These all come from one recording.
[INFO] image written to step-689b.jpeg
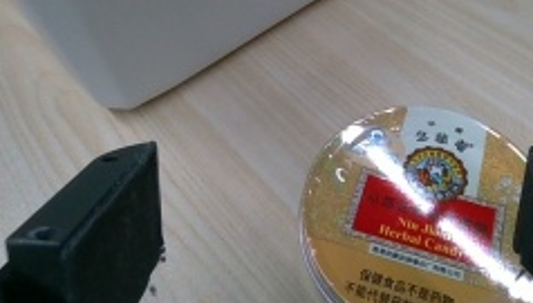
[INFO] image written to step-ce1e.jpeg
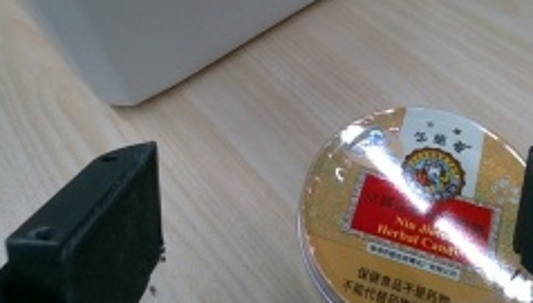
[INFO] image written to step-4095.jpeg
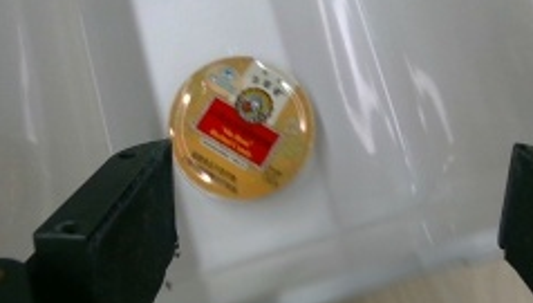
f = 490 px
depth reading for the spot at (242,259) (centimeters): 25.5
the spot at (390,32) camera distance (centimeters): 26.0
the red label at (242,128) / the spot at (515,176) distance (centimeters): 16.1
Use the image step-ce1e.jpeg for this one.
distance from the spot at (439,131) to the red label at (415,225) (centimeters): 3.3
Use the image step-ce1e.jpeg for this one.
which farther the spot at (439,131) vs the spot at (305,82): spot at (305,82)
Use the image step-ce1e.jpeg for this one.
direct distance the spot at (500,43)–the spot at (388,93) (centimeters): 5.6
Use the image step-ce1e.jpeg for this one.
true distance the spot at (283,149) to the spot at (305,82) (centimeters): 3.2
